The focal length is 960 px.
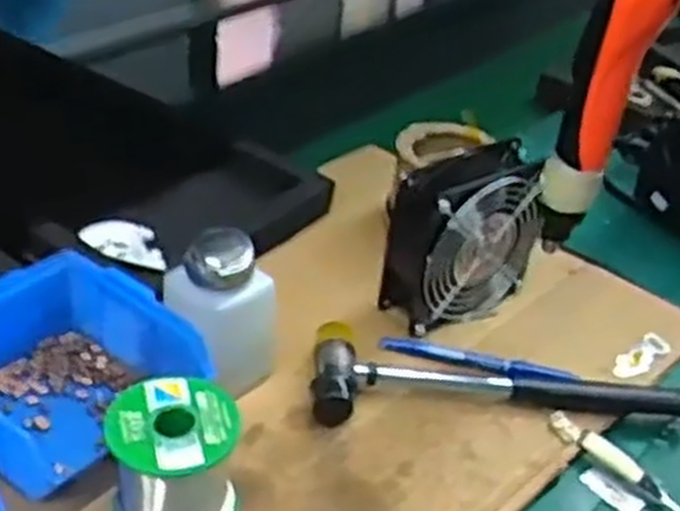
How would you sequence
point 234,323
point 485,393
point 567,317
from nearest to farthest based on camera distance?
1. point 234,323
2. point 485,393
3. point 567,317

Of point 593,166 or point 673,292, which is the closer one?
point 593,166

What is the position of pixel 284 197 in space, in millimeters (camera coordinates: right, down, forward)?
(-43, -45, 760)

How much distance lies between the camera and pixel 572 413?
622 millimetres

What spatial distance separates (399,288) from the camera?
680mm

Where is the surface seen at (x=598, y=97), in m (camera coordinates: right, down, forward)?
(0.149, -0.091, 0.551)

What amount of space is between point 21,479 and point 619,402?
37.3cm

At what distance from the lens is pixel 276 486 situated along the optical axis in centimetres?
56.0

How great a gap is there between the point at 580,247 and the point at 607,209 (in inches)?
1.71

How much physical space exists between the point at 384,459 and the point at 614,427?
0.169m

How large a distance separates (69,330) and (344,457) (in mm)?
202

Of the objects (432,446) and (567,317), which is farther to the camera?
(567,317)

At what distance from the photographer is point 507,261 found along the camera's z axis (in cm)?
68.2

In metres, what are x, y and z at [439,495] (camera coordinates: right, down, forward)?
(0.059, 0.141, 0.563)

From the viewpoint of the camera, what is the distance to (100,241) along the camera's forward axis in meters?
0.703

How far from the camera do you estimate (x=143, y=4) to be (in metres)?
1.707

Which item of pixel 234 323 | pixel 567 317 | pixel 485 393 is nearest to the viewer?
pixel 234 323

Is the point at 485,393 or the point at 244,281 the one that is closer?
the point at 244,281

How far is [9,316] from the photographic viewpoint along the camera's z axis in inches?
23.56

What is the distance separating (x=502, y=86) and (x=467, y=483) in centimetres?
61.3

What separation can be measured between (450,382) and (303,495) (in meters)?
0.140

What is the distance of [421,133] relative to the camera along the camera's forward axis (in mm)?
760

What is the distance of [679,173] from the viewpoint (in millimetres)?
790
